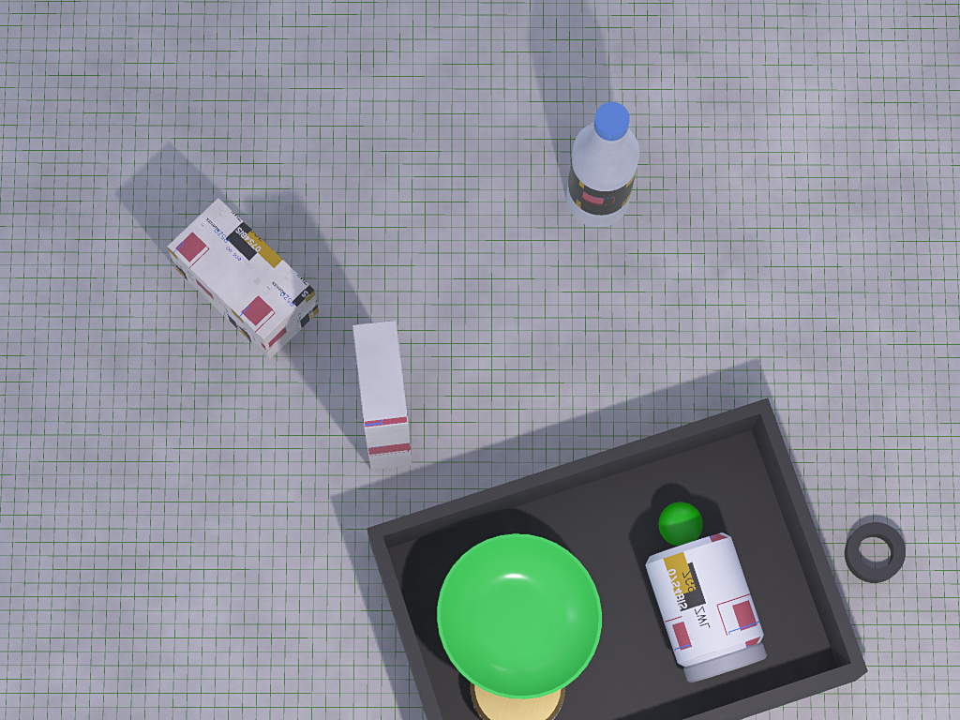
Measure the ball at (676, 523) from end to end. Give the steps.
True size ≈ 3.8 cm
Endpoints: (660, 529), (700, 516)
Size in the image = sqrt((700 - 660)^2 + (529 - 516)^2) = 42 px
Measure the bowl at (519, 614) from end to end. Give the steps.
True size ≈ 14.6 cm
Endpoints: (519, 534), (519, 698)
Size in the image = 698 - 534 = 164 px
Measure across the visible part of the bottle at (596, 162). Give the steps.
True size ≈ 5.9 cm
Endpoints: (571, 159), (636, 169)
Size in the image = sqrt((636 - 571)^2 + (169 - 159)^2) = 66 px
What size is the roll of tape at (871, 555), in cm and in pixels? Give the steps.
True size ≈ 5.6 cm
Endpoints: (853, 574), (896, 531)
Size in the image = sqrt((896 - 853)^2 + (574 - 531)^2) = 61 px
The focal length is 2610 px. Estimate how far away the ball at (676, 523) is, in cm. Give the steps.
Distance = focal length * true size / size in the image = 2610 * 3.8 / 42 = 236.1 cm
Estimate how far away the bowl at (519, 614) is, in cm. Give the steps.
Distance = focal length * true size / size in the image = 2610 * 14.6 / 164 = 232.4 cm
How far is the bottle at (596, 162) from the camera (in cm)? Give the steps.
Distance = focal length * true size / size in the image = 2610 * 5.9 / 66 = 233.3 cm
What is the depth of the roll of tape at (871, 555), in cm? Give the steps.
Distance = focal length * true size / size in the image = 2610 * 5.6 / 61 = 239.6 cm
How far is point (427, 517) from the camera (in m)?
2.326
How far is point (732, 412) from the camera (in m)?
2.350
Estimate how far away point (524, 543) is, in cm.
233.0
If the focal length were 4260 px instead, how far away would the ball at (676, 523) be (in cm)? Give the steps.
Distance = focal length * true size / size in the image = 4260 * 3.8 / 42 = 385.4 cm
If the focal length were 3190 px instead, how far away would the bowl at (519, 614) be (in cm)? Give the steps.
Distance = focal length * true size / size in the image = 3190 * 14.6 / 164 = 284.0 cm
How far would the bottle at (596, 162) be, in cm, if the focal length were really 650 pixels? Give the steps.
Distance = focal length * true size / size in the image = 650 * 5.9 / 66 = 58.1 cm
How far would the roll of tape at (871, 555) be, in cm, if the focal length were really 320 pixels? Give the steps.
Distance = focal length * true size / size in the image = 320 * 5.6 / 61 = 29.4 cm
